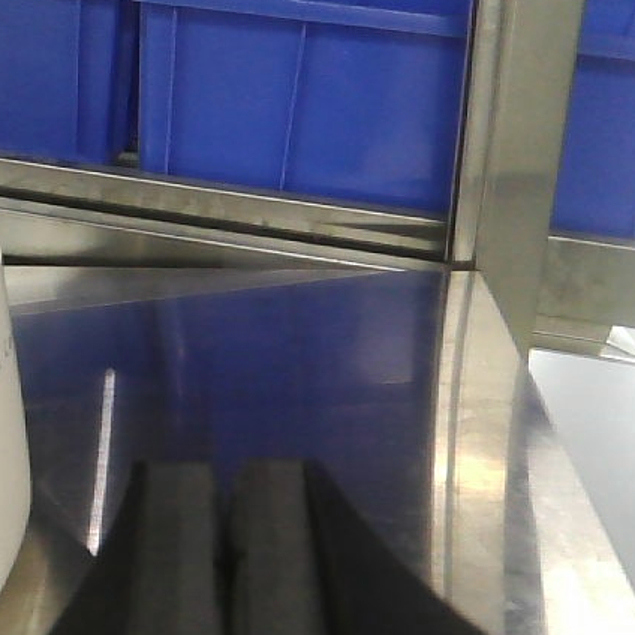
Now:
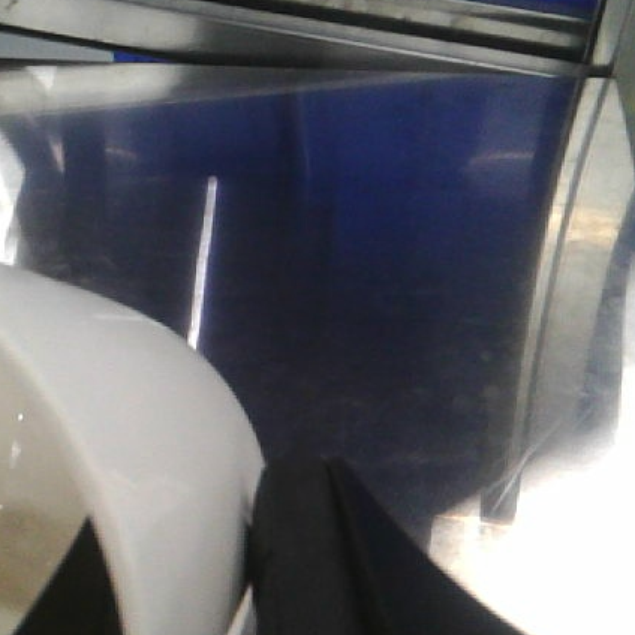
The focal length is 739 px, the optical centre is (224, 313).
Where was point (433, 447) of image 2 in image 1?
out of view
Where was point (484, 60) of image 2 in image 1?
[348, 260]
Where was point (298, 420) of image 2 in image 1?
out of view
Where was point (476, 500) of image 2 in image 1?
out of view
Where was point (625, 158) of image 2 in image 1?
[504, 337]
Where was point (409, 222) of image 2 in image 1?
[278, 406]
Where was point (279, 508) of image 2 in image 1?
on the gripper
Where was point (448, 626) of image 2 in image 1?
on the gripper
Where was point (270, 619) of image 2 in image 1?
on the gripper
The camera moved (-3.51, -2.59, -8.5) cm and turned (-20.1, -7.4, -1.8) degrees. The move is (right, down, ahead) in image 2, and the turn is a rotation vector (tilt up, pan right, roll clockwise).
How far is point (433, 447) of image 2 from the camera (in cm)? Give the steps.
Match in image 1: out of view, so can't triangulate
Depth by eye ≈ 32.6 cm
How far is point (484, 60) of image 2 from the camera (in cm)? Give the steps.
Match in image 1: (348, 260)
Lens distortion: small
Corrected for the turn = (348, 260) rotated by (20.1, 7.4, 1.8) degrees = (473, -20)
Disparity in y = -20 - 60 = -80 px
Pixels from centre = -20 - 313 = -333 px
Depth = (focal length * move down - pixels from centre * move ahead) / disparity = (739 * (-2.59) - (-333) * (-8.5)) / (-80) = (-1914.01 - 2830.5) / (-80) = -4744.51 / (-80) = 59.3 cm
